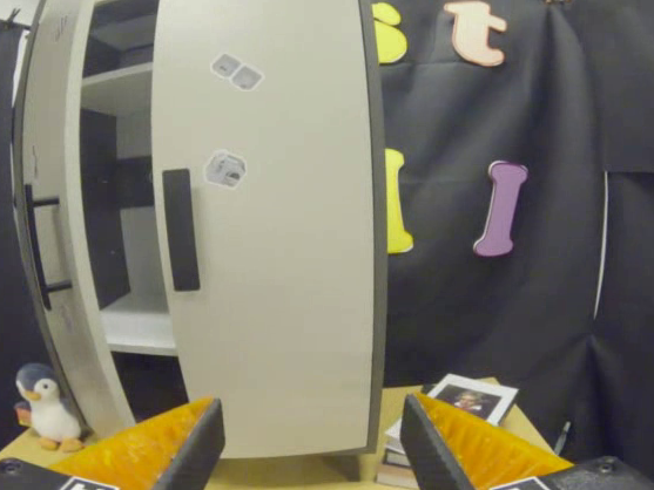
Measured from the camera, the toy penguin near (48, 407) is 540 millimeters away.
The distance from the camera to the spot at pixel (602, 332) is 924 millimeters.
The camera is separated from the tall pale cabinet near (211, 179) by 400 millimeters.
